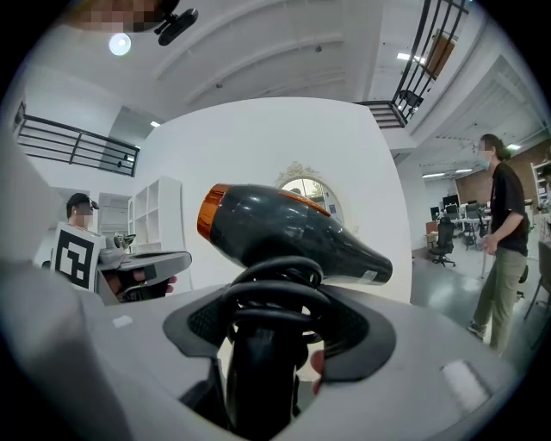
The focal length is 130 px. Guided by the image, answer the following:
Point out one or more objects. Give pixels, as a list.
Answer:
- hair dryer [283, 227]

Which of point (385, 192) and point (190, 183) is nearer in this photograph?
point (385, 192)

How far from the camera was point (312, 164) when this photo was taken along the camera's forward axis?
76.1cm

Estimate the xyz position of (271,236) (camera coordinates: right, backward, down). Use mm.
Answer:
(-2, -95, 12)

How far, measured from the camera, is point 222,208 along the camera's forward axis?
0.097 metres

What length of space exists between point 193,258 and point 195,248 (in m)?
0.121

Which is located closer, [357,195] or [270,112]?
[357,195]

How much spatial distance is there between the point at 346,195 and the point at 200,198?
1227mm

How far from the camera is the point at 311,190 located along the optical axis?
78.1 centimetres

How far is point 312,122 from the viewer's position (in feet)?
2.585

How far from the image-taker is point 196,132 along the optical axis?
1.210m

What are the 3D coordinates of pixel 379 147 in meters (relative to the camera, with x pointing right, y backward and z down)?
(0.695, -0.659, -0.486)

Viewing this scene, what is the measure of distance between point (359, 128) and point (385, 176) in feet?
1.241

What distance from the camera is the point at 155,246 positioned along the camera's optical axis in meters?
1.050

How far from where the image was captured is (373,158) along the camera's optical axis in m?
0.668

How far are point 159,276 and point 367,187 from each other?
0.928 m

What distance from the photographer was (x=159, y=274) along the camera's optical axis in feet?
0.416
